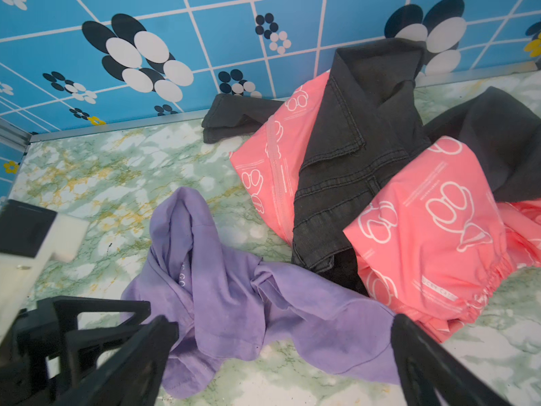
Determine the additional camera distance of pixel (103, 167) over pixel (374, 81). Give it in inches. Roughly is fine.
8 inches

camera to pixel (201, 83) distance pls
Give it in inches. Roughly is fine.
18 inches

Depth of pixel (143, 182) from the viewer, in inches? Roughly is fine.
19 inches

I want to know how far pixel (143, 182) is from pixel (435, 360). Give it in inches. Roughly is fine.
21 inches

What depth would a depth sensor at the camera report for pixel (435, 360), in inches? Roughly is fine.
3 inches

